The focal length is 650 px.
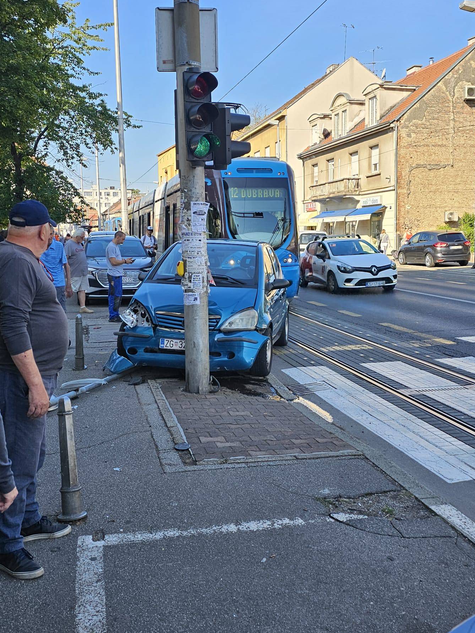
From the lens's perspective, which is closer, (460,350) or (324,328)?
(460,350)

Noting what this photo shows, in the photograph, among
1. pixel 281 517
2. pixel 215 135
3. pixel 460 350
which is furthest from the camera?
pixel 460 350

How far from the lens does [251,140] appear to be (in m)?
60.6

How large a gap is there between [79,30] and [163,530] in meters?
28.7

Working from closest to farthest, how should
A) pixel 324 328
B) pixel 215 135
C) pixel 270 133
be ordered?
pixel 215 135, pixel 324 328, pixel 270 133

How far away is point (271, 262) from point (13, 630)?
278 inches

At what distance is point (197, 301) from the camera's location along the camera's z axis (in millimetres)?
6757

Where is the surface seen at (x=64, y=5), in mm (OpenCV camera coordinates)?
(-6917, -12481, 26124)

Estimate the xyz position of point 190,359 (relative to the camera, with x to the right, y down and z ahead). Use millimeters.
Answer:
(-498, 451, 6870)

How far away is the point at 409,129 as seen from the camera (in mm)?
37940

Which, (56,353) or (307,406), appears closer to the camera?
(56,353)

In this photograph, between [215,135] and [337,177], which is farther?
[337,177]

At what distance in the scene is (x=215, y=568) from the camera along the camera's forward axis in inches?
132

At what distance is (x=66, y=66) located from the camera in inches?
1084

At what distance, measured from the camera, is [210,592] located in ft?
10.3

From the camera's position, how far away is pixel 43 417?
3.42 meters

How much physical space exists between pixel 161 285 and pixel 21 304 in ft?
16.0

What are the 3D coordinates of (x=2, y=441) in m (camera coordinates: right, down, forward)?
(-0.88, 0.47, 2.47)

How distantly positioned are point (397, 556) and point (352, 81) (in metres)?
52.7

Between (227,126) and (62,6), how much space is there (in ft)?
56.6

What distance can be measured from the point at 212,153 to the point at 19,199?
2196 cm

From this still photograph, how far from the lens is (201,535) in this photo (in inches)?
146

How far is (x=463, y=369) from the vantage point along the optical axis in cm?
831
